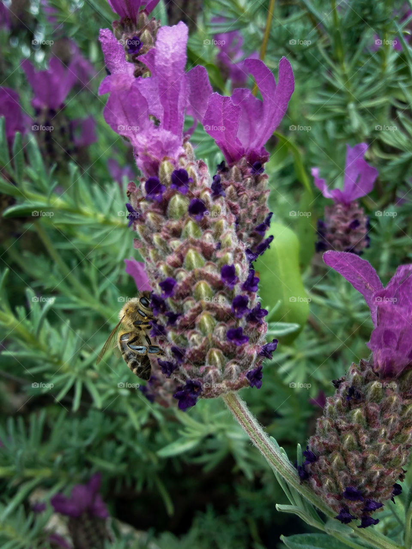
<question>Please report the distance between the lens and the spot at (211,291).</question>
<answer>about 9.8 cm</answer>
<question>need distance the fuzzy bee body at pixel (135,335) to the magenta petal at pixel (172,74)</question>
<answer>about 4.2 cm</answer>
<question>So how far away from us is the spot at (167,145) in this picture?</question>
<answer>about 10.1 cm</answer>
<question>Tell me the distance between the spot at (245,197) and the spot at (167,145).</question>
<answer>about 1.6 cm</answer>
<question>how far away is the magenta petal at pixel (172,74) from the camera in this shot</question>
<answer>about 10.0 cm</answer>
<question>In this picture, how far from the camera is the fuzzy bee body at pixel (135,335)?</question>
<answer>about 11.8 cm</answer>
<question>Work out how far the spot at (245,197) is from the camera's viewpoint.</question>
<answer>about 11.2 cm</answer>
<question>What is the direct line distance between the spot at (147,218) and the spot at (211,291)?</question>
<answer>about 1.4 cm</answer>
